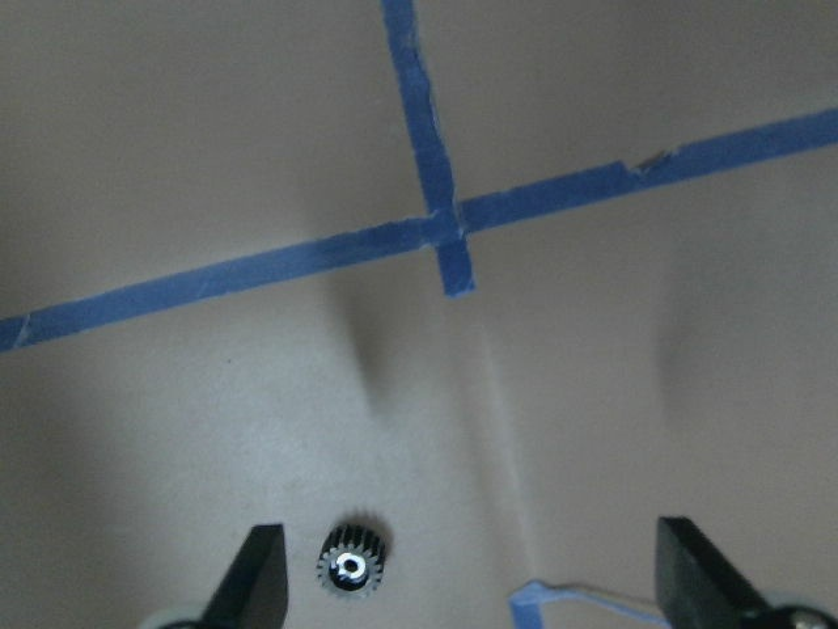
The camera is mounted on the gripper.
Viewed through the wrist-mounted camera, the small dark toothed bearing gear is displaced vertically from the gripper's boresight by 0.030 m down.
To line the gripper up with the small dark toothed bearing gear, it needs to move 0.036 m to the left.
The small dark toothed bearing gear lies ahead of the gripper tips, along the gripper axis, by 0.039 m.
